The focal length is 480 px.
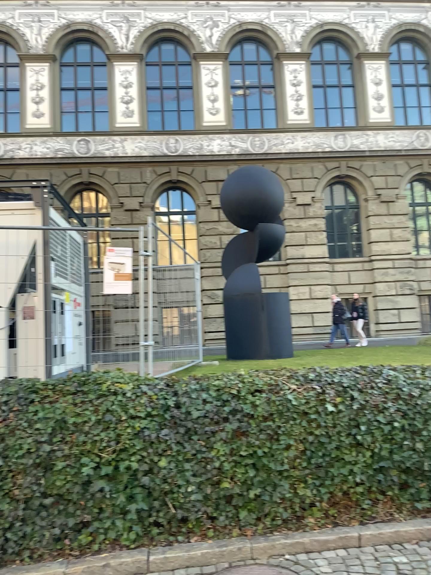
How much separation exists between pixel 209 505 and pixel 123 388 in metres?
1.15

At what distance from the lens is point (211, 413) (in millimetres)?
3877

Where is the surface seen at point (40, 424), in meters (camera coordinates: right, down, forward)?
(-1.37, 1.13, 3.77)

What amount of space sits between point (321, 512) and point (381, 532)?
470mm

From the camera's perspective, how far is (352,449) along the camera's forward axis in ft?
12.8

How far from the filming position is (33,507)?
3.64 meters

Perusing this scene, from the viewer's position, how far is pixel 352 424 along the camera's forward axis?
394cm

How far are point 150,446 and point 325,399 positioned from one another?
1.48 m

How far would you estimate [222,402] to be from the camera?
12.9 ft

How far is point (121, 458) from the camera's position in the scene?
3742 millimetres

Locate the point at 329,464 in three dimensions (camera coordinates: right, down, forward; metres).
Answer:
(0.94, 1.49, 3.87)

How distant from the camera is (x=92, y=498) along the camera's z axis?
369cm

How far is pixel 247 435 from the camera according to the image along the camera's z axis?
12.6 ft

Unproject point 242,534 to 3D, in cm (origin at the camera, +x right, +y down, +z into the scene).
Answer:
(21, 195, 368)

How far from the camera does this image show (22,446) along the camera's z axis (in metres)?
3.67
